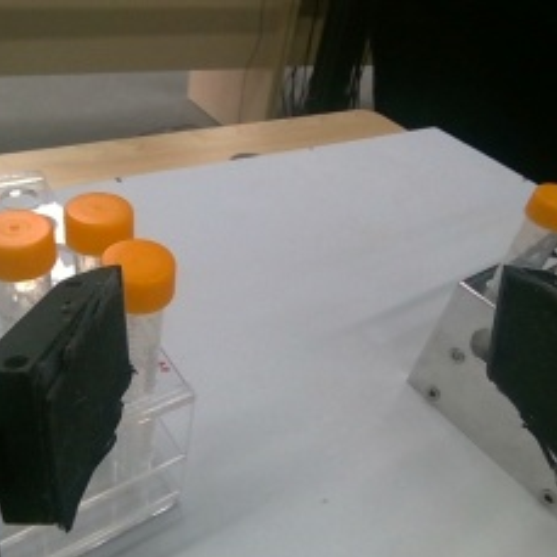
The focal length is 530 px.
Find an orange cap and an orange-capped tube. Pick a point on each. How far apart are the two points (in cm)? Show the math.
Orange cap: at (147, 261), depth ~ 14.5 cm
Orange-capped tube: at (98, 212), depth ~ 15.8 cm
Gap in the image plane ~ 2.3 cm
Depth gap = 15.8 - 14.5 = 1.3 cm
Total distance = sqrt(gap in the image plane**2 + depth gap**2) = sqrt(2.3**2 + 1.3**2) = 2.6 cm
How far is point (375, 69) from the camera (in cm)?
147.8
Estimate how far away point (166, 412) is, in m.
0.172
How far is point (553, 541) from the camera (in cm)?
23.6
